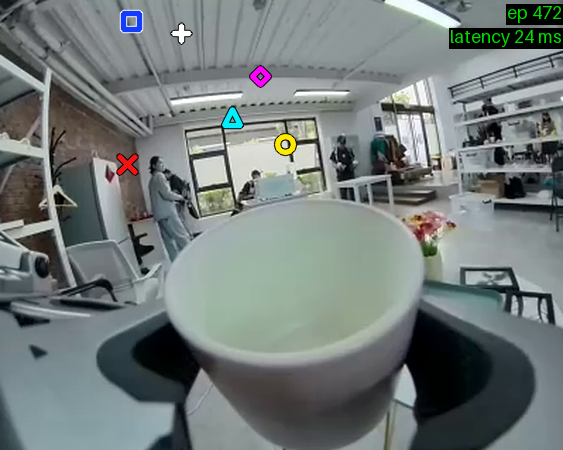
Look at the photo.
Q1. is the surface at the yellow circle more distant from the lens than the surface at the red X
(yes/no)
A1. yes

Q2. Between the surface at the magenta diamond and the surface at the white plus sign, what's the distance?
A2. 1.42 meters or so.

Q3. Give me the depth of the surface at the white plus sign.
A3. Around 1.75 meters.

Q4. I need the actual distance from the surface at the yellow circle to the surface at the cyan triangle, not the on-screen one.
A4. It's about 1.44 meters.

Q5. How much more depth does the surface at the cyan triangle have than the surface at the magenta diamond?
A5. Estimated 1.66 meters.

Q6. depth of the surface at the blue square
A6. Close to 1.33 meters.

